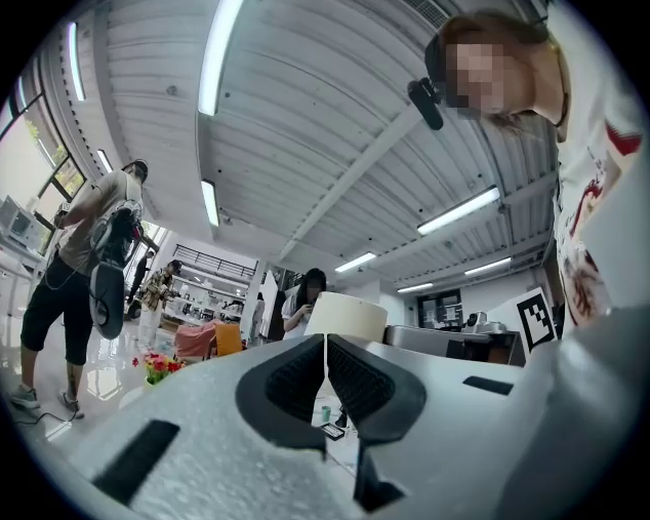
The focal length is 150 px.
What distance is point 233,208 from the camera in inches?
108.27

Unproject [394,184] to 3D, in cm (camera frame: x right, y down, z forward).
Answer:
(95.6, -105.2, 191.7)

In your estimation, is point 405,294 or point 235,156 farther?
point 405,294

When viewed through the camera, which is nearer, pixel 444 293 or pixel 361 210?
pixel 361 210

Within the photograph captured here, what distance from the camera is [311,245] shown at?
368.6 centimetres

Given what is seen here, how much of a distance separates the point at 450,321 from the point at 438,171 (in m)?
5.64

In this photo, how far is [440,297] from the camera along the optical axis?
5.19 meters

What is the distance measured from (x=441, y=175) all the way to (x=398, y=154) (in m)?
0.70

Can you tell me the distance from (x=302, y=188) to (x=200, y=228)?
10.640 feet

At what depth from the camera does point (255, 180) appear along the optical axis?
210.3cm

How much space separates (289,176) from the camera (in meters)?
2.04

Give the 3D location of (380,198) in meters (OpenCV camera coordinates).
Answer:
(0.849, -0.938, 2.193)

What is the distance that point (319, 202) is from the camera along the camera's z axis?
2453 millimetres

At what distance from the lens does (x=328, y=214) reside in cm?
269.0

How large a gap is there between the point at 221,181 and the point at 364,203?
2365mm

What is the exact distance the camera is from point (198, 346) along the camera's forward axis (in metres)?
1.62

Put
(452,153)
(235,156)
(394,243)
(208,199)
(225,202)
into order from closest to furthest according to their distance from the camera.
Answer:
(452,153), (235,156), (208,199), (225,202), (394,243)

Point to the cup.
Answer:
(344, 317)
